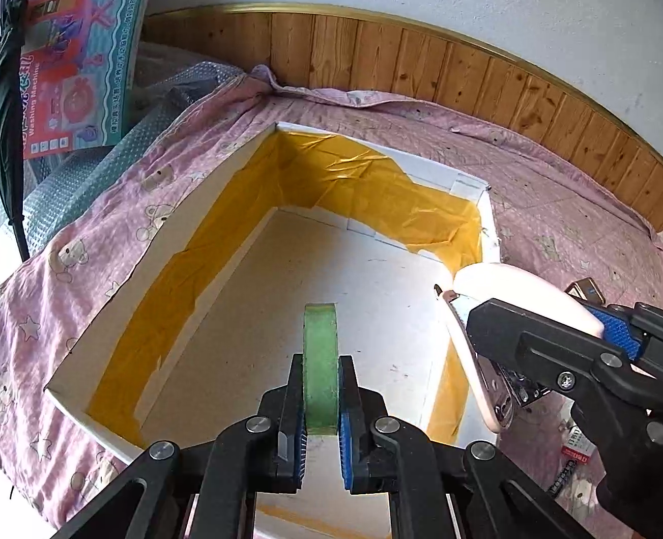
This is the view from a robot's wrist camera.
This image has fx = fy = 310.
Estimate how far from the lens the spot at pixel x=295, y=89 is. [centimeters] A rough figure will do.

approx. 59 cm

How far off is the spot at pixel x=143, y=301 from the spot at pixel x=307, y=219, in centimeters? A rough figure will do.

approx. 22 cm

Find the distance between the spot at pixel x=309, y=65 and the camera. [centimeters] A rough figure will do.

approx. 58 cm

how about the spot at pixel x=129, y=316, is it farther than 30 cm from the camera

no

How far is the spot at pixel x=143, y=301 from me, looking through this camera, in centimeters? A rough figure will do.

approx. 19 cm

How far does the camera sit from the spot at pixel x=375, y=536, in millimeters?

approx. 169 mm

